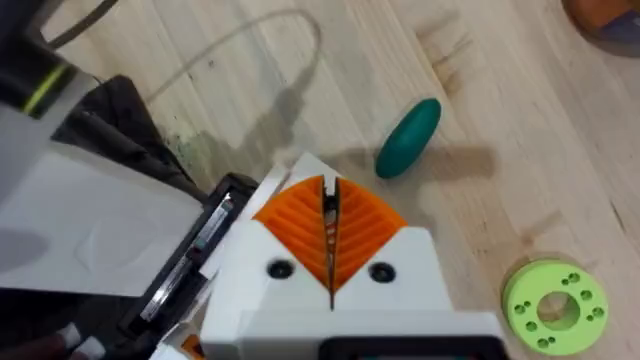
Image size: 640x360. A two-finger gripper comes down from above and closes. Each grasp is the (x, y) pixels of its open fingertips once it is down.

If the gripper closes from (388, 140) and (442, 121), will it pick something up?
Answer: No

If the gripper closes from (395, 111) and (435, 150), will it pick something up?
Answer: Yes

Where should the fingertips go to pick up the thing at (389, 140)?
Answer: [[385, 123], [431, 155]]

